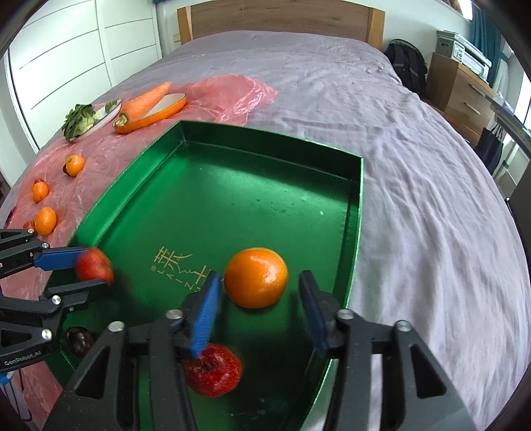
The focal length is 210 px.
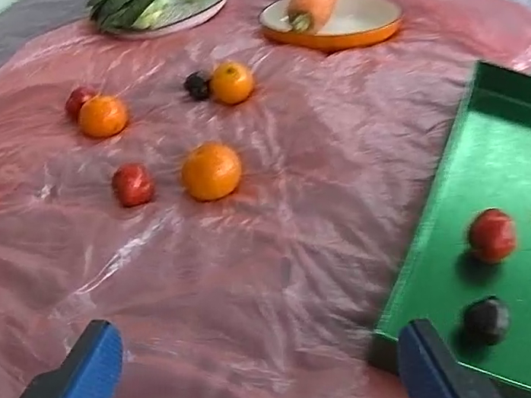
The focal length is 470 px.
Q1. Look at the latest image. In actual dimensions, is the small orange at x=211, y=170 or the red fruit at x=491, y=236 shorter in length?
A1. the red fruit

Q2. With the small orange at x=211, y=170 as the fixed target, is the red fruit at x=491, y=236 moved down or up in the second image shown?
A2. up

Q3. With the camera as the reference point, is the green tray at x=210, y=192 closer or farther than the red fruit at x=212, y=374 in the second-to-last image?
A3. farther

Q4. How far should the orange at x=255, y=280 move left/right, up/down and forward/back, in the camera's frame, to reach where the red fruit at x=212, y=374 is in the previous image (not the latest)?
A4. left by 0.8 in / down by 1.8 in / back by 1.1 in

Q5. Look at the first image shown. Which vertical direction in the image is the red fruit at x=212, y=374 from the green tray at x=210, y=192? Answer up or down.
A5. down

